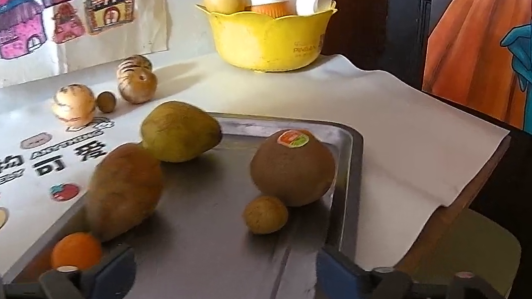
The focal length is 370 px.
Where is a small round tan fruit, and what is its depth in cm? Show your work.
Location: (264, 213)
Edge pixels: (246, 224), (284, 205)
Size in pixels = √((284 - 246)² + (224 - 205)²) = 42 px
Actual size ≈ 2.8 cm
Distance from the camera = focal length × actual size / size in pixels = 370 × 2.8 / 42 = 24.7 cm
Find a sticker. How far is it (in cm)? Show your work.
Location: (291, 139)
Edge pixels: (277, 139), (309, 139)
Size in pixels = 309 - 277 = 32 px
Actual size ≈ 2.3 cm
Distance from the camera = focal length × actual size / size in pixels = 370 × 2.3 / 32 = 26.6 cm
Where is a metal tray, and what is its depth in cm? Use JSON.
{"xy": [214, 287], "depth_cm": 21.3}
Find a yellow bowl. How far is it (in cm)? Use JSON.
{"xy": [250, 40], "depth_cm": 49.1}
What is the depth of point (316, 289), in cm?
20.2
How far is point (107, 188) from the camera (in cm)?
23.9
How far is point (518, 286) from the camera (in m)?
0.638
